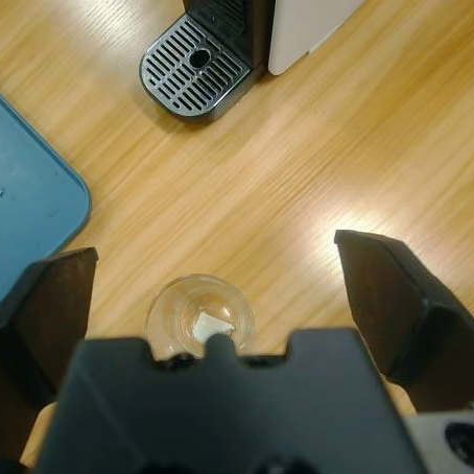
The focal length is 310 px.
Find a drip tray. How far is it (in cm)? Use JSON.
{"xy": [192, 73], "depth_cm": 26.7}
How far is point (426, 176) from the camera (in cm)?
27.1
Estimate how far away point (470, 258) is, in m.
0.26
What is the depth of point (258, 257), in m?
0.28
